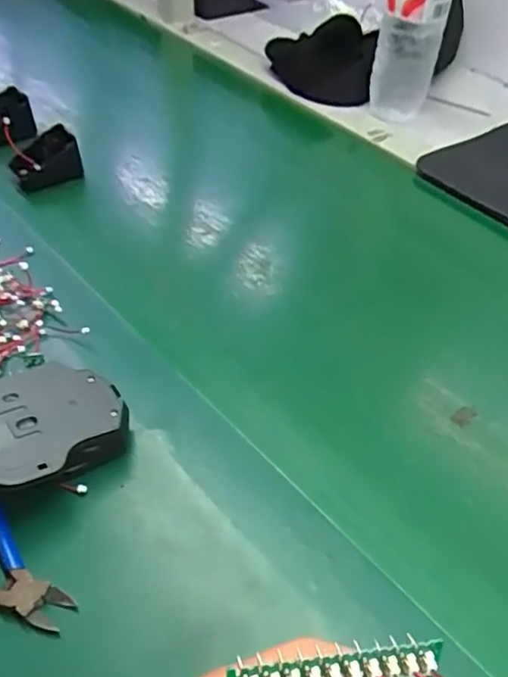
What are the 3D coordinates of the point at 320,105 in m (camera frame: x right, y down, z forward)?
(0.084, -0.281, 0.831)

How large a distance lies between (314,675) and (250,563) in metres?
0.153

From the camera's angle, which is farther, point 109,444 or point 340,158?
point 340,158

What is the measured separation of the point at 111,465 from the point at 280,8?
985 millimetres

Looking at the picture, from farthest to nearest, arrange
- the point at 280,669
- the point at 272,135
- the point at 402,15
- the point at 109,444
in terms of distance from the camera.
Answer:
1. the point at 272,135
2. the point at 402,15
3. the point at 109,444
4. the point at 280,669

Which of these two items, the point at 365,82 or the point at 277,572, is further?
the point at 365,82

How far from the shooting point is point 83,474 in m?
0.385

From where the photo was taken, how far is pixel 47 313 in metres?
0.490

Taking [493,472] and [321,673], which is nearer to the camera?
[321,673]

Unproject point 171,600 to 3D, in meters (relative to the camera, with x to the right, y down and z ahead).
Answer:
(-0.048, 0.153, 0.331)

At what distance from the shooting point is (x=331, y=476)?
2.472ft

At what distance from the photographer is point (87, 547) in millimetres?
352

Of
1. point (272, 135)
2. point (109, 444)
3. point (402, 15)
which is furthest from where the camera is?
point (272, 135)

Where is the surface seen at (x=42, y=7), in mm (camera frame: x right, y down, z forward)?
(-318, -484, 1039)

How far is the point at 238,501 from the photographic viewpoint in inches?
15.00

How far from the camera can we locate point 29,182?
0.650 m

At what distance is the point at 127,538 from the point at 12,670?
0.094 metres

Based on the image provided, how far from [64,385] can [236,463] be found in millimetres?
122

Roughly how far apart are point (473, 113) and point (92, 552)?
0.765m

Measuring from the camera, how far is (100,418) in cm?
37.9

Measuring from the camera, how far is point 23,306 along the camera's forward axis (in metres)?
0.495

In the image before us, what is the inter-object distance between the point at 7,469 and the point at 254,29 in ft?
3.267

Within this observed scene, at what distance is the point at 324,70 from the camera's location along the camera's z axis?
3.226ft
